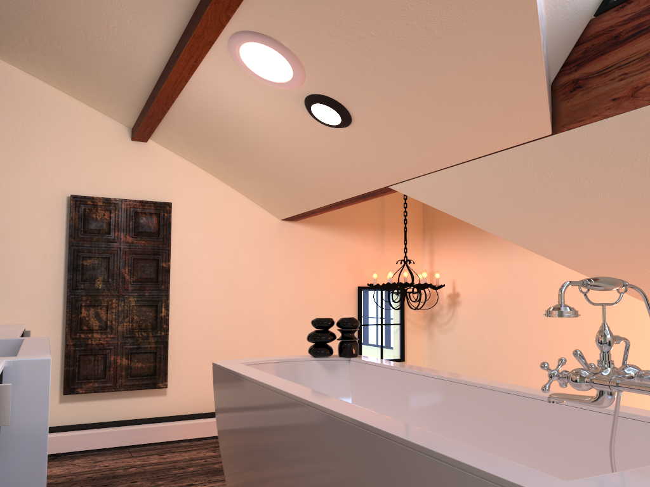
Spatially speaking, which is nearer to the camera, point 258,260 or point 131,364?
point 131,364

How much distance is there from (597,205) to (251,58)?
5.02ft

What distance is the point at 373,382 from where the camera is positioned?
2.68 m

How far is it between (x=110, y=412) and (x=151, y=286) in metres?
0.88

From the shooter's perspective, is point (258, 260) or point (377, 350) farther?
point (377, 350)

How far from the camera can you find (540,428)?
180cm

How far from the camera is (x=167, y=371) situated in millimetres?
3845

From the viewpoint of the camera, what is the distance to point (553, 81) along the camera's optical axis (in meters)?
2.05

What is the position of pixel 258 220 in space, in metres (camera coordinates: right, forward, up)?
(-0.51, 4.26, 0.34)

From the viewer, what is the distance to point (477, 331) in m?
4.28

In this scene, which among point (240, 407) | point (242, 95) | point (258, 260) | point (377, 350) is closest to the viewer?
point (240, 407)

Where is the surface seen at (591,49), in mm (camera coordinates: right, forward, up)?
(908, 1913, 736)

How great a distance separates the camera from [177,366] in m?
3.94

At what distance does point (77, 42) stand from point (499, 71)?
225 cm

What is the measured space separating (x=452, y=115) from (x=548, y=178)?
44cm

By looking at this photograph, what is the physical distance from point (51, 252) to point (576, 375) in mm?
3349

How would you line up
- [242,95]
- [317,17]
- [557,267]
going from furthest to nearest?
[557,267], [242,95], [317,17]

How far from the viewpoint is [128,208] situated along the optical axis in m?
3.78

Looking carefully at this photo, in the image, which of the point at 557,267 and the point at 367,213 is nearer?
the point at 557,267

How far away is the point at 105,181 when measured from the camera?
3790 mm

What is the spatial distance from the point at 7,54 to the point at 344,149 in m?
2.26

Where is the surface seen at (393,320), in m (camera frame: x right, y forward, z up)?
(0.58, 4.74, -0.46)

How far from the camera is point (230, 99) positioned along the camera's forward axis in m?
2.90
